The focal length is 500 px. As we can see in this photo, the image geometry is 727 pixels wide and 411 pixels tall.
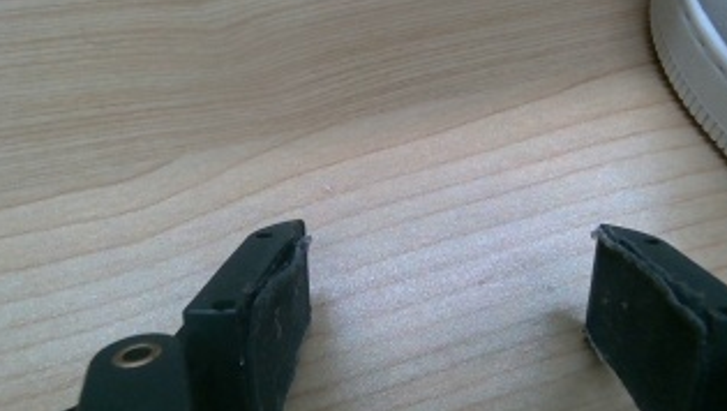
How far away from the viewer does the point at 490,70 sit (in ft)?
0.48

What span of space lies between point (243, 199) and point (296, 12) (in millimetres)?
71

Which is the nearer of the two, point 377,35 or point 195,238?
point 195,238

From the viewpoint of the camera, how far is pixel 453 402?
0.317 ft

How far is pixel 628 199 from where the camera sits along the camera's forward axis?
0.394 ft

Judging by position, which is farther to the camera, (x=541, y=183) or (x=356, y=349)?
(x=541, y=183)

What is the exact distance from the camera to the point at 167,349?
6.5 centimetres

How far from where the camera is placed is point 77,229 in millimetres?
123

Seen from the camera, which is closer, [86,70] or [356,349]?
[356,349]

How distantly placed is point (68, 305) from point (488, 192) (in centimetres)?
9.9

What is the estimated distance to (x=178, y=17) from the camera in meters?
0.17

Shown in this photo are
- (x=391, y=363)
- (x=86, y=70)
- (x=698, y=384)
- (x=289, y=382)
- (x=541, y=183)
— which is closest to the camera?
(x=698, y=384)

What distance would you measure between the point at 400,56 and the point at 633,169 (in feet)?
0.24

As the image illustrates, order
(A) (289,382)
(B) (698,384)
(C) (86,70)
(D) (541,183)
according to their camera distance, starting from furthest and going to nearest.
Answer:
1. (C) (86,70)
2. (D) (541,183)
3. (A) (289,382)
4. (B) (698,384)

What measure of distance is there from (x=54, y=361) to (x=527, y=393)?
97 mm

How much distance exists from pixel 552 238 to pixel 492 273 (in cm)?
1.8

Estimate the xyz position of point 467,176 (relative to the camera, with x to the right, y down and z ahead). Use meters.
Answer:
(0.027, -0.007, 0.126)

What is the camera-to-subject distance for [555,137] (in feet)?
0.43

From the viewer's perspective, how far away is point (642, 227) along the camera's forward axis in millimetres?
116

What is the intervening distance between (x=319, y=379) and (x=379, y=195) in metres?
0.05

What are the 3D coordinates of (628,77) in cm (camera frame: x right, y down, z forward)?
(7.8, -3.8, 14.3)

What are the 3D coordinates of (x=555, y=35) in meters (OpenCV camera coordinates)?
(0.060, -0.053, 0.154)

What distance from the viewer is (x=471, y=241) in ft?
0.38
